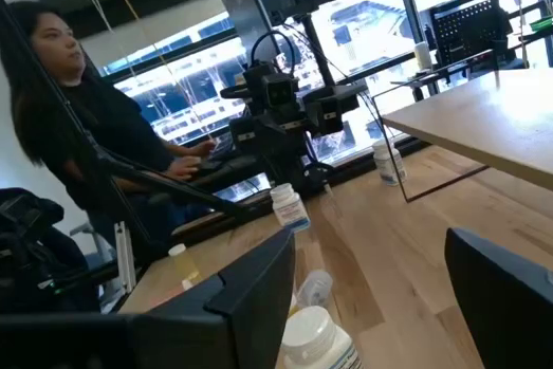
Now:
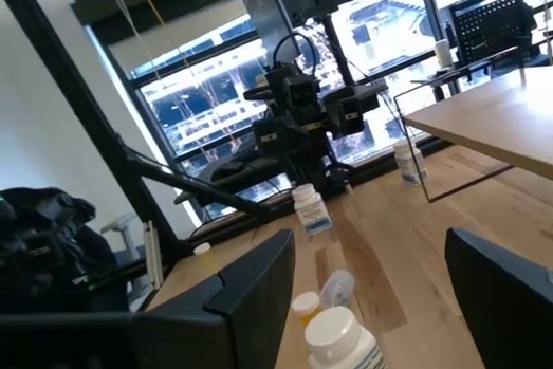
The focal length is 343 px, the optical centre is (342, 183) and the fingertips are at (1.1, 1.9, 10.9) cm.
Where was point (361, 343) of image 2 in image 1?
[336, 342]
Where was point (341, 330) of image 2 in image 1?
[316, 330]
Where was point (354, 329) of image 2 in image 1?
[330, 329]
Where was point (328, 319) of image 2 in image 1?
[304, 319]
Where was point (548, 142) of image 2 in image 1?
[521, 143]
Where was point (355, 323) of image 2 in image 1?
[331, 322]
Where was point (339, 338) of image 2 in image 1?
[315, 338]
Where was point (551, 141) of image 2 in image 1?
[524, 142]
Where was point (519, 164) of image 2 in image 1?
[495, 165]
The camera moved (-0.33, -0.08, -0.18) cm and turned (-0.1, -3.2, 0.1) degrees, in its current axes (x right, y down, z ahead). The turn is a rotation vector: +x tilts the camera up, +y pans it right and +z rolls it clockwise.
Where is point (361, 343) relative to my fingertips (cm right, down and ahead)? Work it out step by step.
Match in image 1: (336, 342)
Lens distortion: small
With the camera's turn undone = (336, 342) rotated by (0.1, 3.2, -0.1) degrees = (355, 341)
Parallax in x = 355 - 361 = -6 px, too small to triangulate
Depth ≈ 25.1 cm
Right of the camera = (x - centre x) × depth / focal length = (361 - 342) × 25.1 / 343 = 1.4 cm
Down from the camera = (y - centre y) × depth / focal length = (343 - 183) × 25.1 / 343 = 11.7 cm
From the fingertips = (right, down, depth) - fingertips = (1.4, 11.7, 25.1) - (1.1, 1.9, 10.9) = (0.3, 9.8, 14.2) cm
Would closing now pinch that exact spot? no
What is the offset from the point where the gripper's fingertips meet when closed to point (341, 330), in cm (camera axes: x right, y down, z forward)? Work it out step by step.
Match in image 1: (316, 330)
Lens distortion: small
With the camera's turn undone = (316, 330) rotated by (0.1, 3.2, -0.1) degrees = (335, 329)
Parallax in x = 335 - 341 = -6 px, too small to triangulate
Depth ≈ 24.2 cm
Right of the camera = (x - centre x) × depth / focal length = (341 - 342) × 24.2 / 343 = -0.1 cm
Down from the camera = (y - centre y) × depth / focal length = (330 - 183) × 24.2 / 343 = 10.4 cm
From the fingertips = (right, down, depth) - fingertips = (-0.1, 10.4, 24.2) - (1.1, 1.9, 10.9) = (-1.2, 8.5, 13.3) cm
Would closing now pinch that exact spot? no
